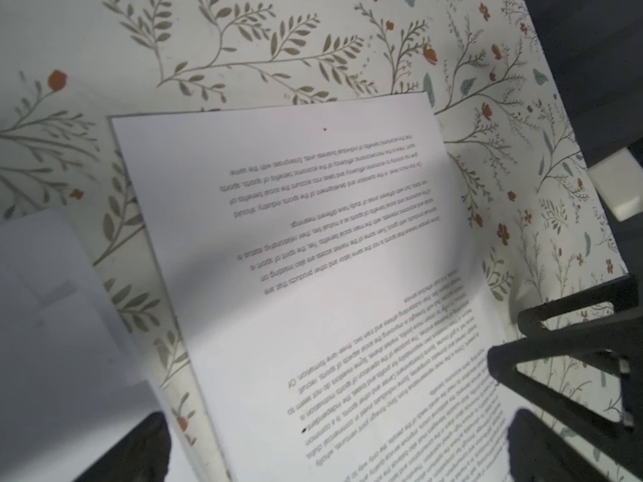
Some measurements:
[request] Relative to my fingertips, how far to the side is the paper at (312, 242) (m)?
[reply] Approximately 0.012 m to the left.
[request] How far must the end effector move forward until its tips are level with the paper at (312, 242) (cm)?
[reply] Looks like 10.5 cm.
